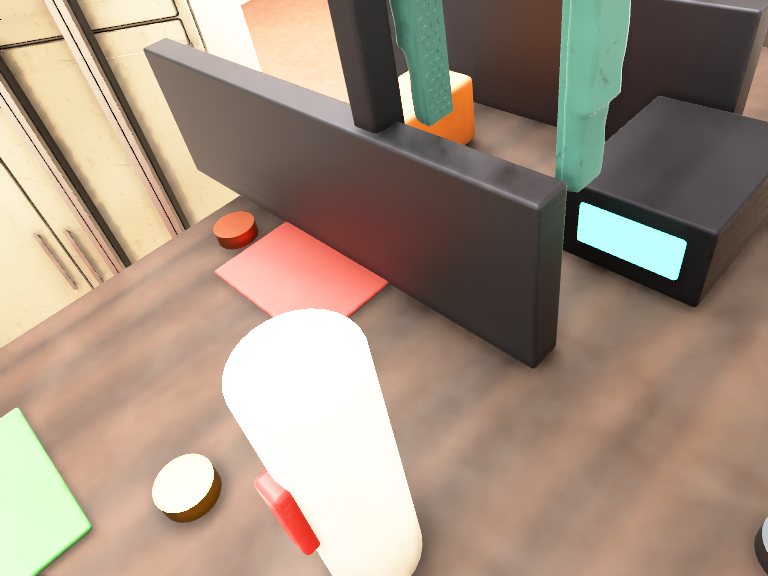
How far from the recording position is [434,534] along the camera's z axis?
0.238m

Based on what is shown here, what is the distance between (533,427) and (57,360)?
0.271 metres

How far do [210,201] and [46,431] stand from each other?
714 mm

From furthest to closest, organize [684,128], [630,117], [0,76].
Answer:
[0,76] → [630,117] → [684,128]

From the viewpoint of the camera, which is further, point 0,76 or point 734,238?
point 0,76

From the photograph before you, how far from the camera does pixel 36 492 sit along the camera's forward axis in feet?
0.916

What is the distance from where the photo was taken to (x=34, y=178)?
94.8 cm

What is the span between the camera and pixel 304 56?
2.970 meters

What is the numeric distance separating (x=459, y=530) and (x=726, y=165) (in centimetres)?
21.9

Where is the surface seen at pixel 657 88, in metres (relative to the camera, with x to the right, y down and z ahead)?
(0.167, -0.122, 0.359)

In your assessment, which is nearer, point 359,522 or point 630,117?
point 359,522

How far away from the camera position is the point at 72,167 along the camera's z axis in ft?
3.058

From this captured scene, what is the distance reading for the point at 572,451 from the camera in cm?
25.4

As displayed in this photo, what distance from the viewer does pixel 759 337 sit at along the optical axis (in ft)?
0.915

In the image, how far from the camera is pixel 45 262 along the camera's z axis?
1.079m

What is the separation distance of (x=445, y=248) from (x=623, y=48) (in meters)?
0.113

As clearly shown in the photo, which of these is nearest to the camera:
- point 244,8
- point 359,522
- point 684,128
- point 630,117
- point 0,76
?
point 359,522

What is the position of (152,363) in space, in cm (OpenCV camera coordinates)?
(-13.0, 4.2, 33.0)

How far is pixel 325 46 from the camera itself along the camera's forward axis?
3017 mm

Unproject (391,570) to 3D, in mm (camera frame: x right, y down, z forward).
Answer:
(3, 103, 214)

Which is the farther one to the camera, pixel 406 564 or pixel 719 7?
pixel 719 7

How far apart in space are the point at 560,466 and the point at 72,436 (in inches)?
9.50

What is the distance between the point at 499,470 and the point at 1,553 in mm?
222
